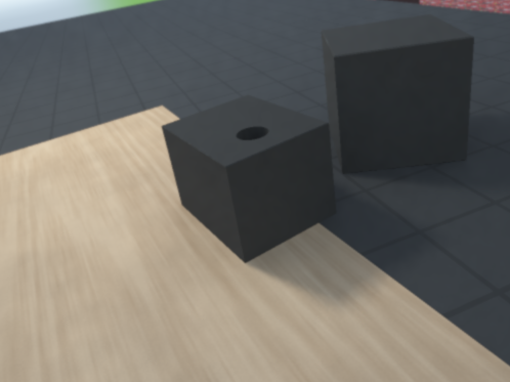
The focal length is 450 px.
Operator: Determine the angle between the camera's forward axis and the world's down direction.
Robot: 60°.
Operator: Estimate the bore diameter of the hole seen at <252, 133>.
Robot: 2cm.
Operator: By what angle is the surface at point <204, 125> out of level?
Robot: 0°.
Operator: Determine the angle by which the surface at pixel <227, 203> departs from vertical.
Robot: 1°.
